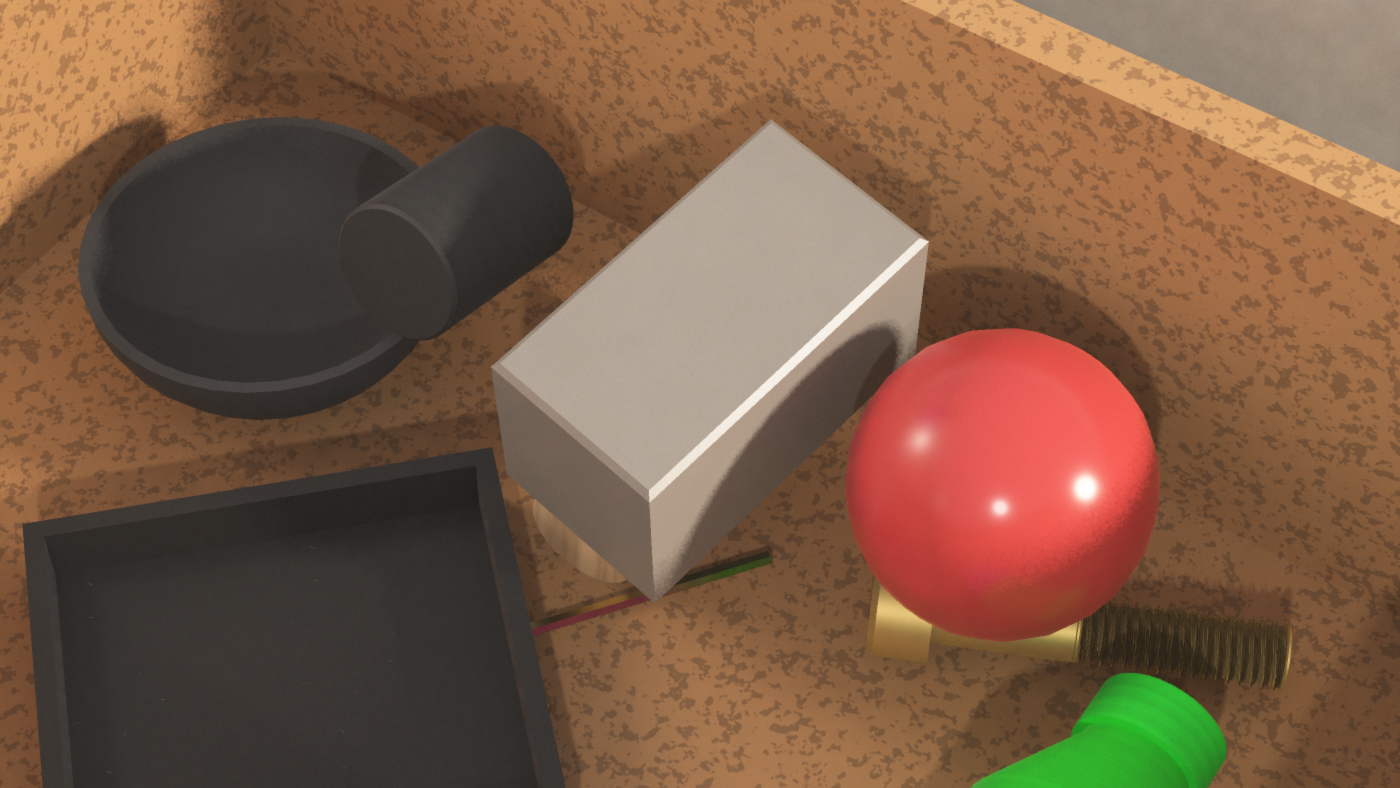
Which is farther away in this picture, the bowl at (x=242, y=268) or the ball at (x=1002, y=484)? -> the bowl
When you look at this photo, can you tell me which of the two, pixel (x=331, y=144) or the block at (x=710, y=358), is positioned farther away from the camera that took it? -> pixel (x=331, y=144)
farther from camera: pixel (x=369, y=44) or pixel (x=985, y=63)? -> pixel (x=369, y=44)
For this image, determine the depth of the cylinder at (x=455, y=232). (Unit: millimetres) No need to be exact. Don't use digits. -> six hundred twenty-one millimetres
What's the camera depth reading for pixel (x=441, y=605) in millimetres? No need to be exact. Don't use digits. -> six hundred thirty millimetres
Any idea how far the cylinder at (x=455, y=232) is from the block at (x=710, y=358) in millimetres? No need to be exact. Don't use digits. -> seventy-seven millimetres
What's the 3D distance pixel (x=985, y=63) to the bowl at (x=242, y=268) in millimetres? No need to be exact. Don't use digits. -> two hundred eight millimetres
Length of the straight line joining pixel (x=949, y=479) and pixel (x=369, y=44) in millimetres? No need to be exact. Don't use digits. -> two hundred forty millimetres
